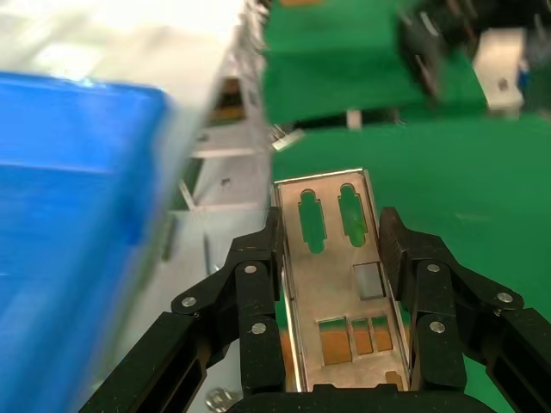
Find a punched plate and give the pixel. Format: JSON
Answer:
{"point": [338, 276]}
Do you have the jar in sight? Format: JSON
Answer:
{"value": false}
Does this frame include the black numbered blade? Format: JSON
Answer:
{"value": false}
